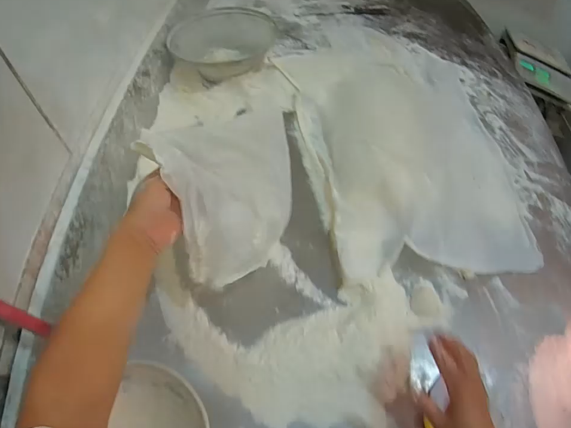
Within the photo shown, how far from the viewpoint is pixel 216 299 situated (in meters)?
0.543

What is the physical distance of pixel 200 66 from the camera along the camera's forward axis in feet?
2.657

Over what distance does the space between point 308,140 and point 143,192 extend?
0.401 metres

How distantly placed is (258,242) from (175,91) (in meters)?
0.481

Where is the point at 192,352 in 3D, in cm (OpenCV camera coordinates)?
(-13.5, 20.4, 50.5)

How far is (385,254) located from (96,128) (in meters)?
0.515

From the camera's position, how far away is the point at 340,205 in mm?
623

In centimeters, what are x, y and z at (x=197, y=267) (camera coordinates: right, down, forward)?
(-11.0, 6.7, 44.8)

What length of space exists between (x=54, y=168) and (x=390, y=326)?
1.779 feet

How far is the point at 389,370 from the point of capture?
473mm

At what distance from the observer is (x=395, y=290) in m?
0.540

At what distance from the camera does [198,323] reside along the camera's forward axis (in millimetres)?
526

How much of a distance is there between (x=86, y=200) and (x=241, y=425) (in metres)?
0.409

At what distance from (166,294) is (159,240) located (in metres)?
0.199

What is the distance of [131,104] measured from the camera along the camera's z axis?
24.89 inches

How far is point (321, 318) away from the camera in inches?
20.39

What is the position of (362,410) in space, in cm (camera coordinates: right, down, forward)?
(11.6, 26.1, 44.5)

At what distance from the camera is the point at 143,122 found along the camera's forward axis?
699 mm
